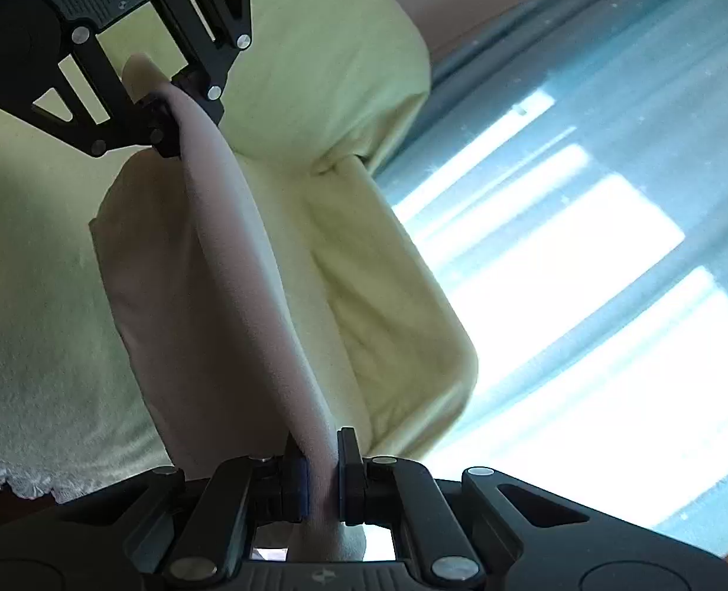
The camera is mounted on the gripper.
Distance from camera: which is greater, the point at (676,428) or the point at (34,193)? Use a full sentence. Answer: As for the point at (676,428) and the point at (34,193), the farther away is the point at (676,428).
Distance from camera: which is greater, the point at (539,499) or the point at (687,274)? Use a full sentence. Answer: As for the point at (539,499) and the point at (687,274), the farther away is the point at (687,274).
What's the distance from my viewpoint to the point at (550,465)? In cm, please. Use a full sentence. Answer: The camera is separated from the point at (550,465) by 68cm.
How far does the camera sit from the point at (513,414)? In cm, please. Use a full sentence. Answer: The range from the camera to the point at (513,414) is 75cm.
Report the depth value at the point at (535,410). In cm, please. Use a full sentence. Answer: The camera is separated from the point at (535,410) by 73cm.
